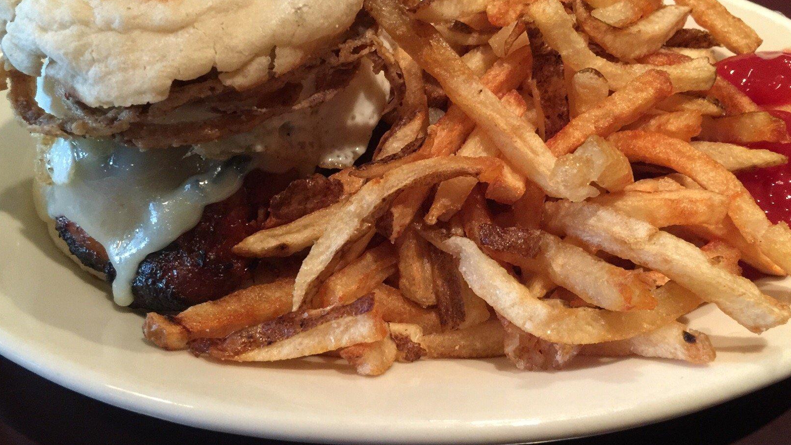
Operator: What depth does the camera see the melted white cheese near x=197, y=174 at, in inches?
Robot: About 10.9 in from the camera.
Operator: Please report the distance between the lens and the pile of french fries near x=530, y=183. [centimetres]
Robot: About 25.7 cm.
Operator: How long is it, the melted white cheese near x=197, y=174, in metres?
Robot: Roughly 0.095 m.
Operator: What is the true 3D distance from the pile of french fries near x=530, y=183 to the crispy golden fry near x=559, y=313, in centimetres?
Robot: It comes to 3.9 cm.
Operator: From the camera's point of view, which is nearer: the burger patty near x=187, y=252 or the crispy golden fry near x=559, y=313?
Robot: The crispy golden fry is the nearer one.
